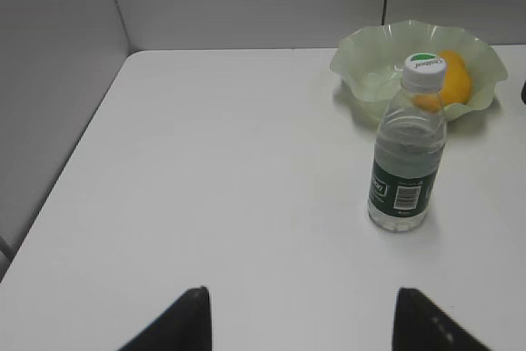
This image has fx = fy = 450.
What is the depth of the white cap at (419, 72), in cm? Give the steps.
True size ≈ 3.1 cm
Edge pixels: (402, 70), (444, 75)
Size in the image = √((444 - 402)² + (75 - 70)²) = 42 px
Depth = focal length · true size / size in the image = 450 · 3.1 / 42 = 33.2 cm
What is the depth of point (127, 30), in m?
0.690
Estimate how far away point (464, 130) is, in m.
0.547
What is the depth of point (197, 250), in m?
0.431
